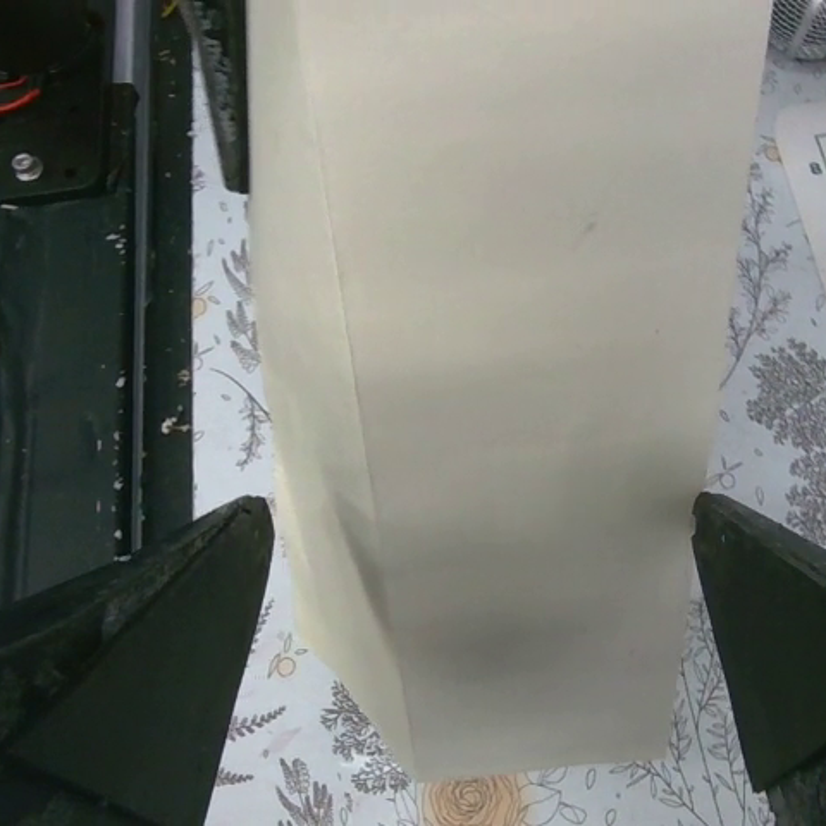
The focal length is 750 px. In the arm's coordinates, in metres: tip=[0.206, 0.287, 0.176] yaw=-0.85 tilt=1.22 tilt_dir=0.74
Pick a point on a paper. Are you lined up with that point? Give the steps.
Paper: pixel (505, 138)
Where the gripper would land, going straight down: (479, 512)
Offset right in the picture ≈ 0.006 m
Offset up in the picture ≈ 0.042 m
Picture right, in the arm's axes = (cos(yaw), sin(yaw)) = (cos(-0.85), sin(-0.85)) = (0.660, -0.751)
Picture up, in the arm's axes = (-sin(yaw), cos(yaw)) = (0.751, 0.660)
Move = offset right × picture right + offset up × picture up = 0.006 × (0.660, -0.751) + 0.042 × (0.751, 0.660) = (0.036, 0.023) m
Target = tip + move = (0.206, 0.287) + (0.036, 0.023) = (0.242, 0.310) m
Distance to move = √(0.036² + 0.023²) = 0.043 m
Lined up (within 0.02 m)? 0.043 ≥ 0.02, so no
